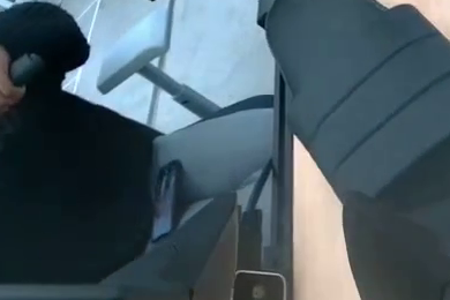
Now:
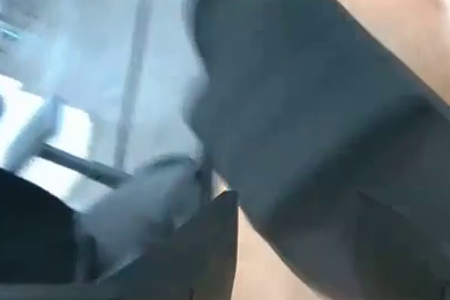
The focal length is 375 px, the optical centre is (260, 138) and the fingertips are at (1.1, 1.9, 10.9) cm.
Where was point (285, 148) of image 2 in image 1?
[387, 144]
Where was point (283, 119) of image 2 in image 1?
[384, 120]
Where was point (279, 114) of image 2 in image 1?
[380, 116]
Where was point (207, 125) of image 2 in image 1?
[303, 121]
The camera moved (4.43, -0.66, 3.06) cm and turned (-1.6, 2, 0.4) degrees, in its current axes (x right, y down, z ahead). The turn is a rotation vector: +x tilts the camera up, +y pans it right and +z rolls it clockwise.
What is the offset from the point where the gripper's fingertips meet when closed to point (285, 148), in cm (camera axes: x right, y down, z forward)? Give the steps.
Same point in image 1: (387, 144)
Lens distortion: small
With the camera's turn undone = (387, 144) rotated by (1.6, -2, -0.4) degrees = (373, 133)
Parallax in x = 373 - 285 = 88 px
Pixels from centre = 373 - 260 = 113 px
Depth = (focal length * move right - pixels from centre * move ahead) / parallax = (375 * 4.43 - 113 * 3.06) / 88 = (1661.25 - 345.78) / 88 = 1315.47 / 88 = 14.9 cm
Right of the camera = (x - centre x) * depth / focal length = (285 - 260) * 14.9 / 375 = 1.0 cm
Down from the camera = (y - centre y) * depth / focal length = (148 - 138) * 14.9 / 375 = 0.4 cm
Offset = (right, down, depth) - fingertips = (1.0, 0.4, 14.9) - (1.1, 1.9, 10.9) = (-0.1, -1.5, 4.0) cm
If I closed now, would that point be between the fingertips? no
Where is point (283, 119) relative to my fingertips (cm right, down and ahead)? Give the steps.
Same point in image 1: (384, 120)
Lens distortion: small
With the camera's turn undone = (384, 120) rotated by (1.6, -2, -0.4) degrees = (370, 109)
Parallax in x = 370 - 283 = 87 px
Pixels from centre = 370 - 260 = 110 px
Depth = (focal length * move right - pixels from centre * move ahead) / parallax = (375 * 4.43 - 110 * 3.06) / 87 = (1661.25 - 336.6) / 87 = 1324.65 / 87 = 15.2 cm
Right of the camera = (x - centre x) * depth / focal length = (283 - 260) * 15.2 / 375 = 0.9 cm
Down from the camera = (y - centre y) * depth / focal length = (119 - 138) * 15.2 / 375 = -0.8 cm
Offset = (right, down, depth) - fingertips = (0.9, -0.8, 15.2) - (1.1, 1.9, 10.9) = (-0.2, -2.7, 4.3) cm
If I closed now, would that point be between the fingertips? no
